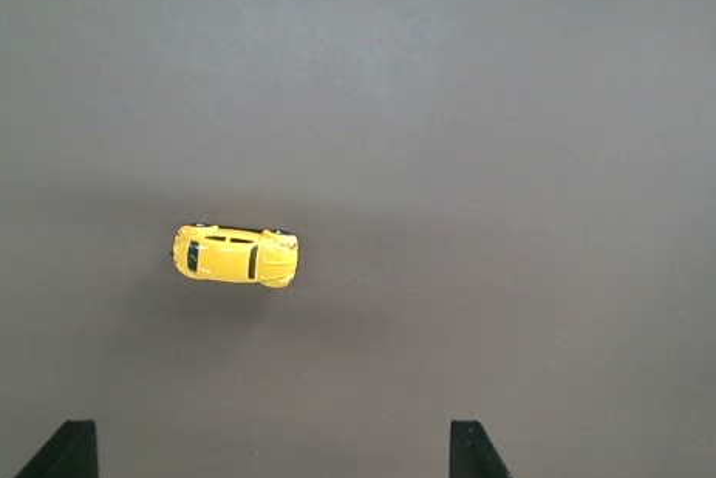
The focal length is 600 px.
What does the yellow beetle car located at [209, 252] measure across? 1.8 inches
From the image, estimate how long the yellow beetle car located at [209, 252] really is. 4.1 inches
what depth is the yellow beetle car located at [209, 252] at 19.3 inches
